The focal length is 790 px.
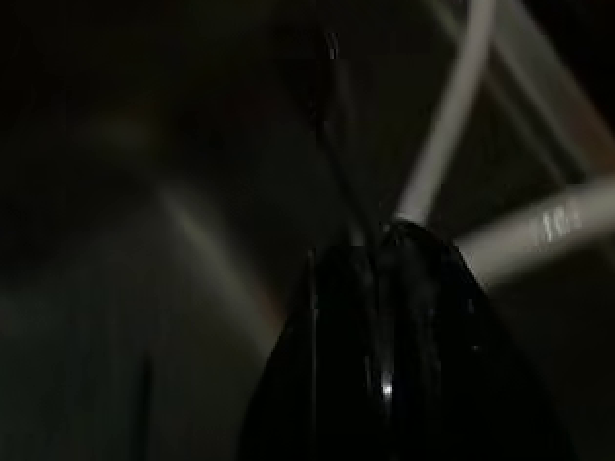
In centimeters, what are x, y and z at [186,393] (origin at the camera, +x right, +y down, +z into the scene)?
(-5.9, 7.9, 40.2)

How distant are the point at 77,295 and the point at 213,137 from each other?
9.9 cm

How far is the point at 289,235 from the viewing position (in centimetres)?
40.2

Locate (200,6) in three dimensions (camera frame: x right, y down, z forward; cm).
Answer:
(-4.3, -9.0, 30.9)

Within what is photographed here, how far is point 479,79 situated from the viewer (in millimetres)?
307

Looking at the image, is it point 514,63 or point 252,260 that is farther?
point 252,260

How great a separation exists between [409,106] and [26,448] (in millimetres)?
219

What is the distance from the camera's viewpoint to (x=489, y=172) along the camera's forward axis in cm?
32.7

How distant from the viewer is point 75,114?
0.363 m

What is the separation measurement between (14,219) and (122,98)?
0.073m

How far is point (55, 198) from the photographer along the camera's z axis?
37.6 centimetres

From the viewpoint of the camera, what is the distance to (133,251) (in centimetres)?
39.9

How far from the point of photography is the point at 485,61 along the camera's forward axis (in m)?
0.315

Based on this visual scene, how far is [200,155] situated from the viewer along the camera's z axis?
1.304ft

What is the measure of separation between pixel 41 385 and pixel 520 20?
26.1 centimetres

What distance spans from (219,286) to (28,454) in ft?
0.393

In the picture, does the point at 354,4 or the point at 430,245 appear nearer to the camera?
the point at 430,245

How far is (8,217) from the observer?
14.24 inches

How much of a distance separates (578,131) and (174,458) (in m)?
0.240

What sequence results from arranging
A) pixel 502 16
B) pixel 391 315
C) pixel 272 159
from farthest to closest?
pixel 272 159 → pixel 502 16 → pixel 391 315

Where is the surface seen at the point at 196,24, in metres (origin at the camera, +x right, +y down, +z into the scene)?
(-0.046, -0.085, 0.318)

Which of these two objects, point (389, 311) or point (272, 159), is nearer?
point (389, 311)

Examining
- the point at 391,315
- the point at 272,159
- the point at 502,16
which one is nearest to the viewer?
the point at 391,315
